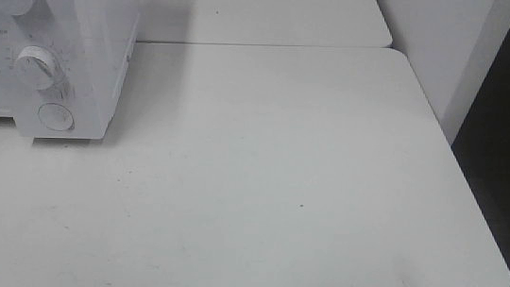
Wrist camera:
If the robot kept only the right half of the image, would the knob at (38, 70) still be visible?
no
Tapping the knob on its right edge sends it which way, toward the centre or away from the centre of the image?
away from the centre
